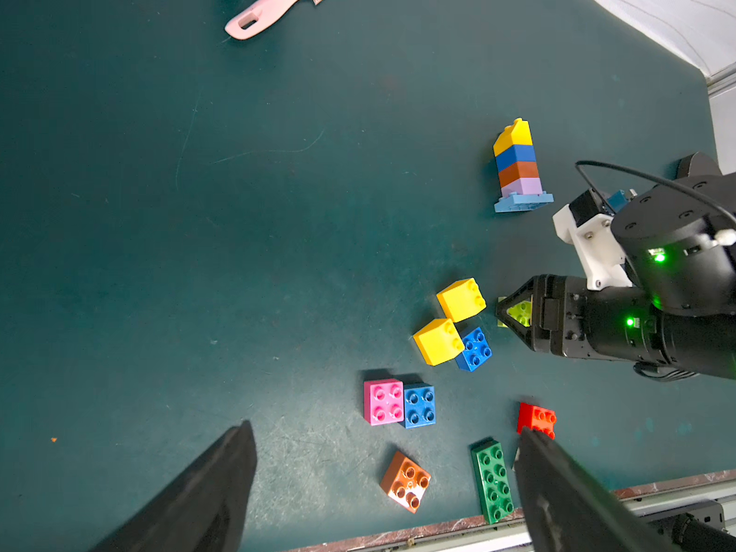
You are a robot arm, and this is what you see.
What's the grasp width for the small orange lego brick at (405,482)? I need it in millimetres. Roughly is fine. 37
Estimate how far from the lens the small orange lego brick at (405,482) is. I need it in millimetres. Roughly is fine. 269
